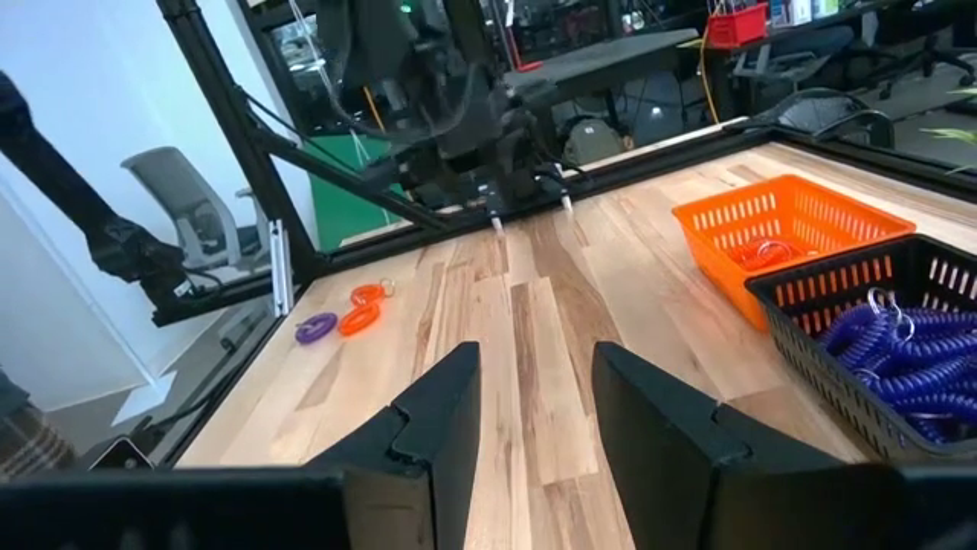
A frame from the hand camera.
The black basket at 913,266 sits thirty-two centimetres from the gripper's fingertips.
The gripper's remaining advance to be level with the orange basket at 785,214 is thirty-four centimetres.
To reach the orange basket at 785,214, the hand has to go right.
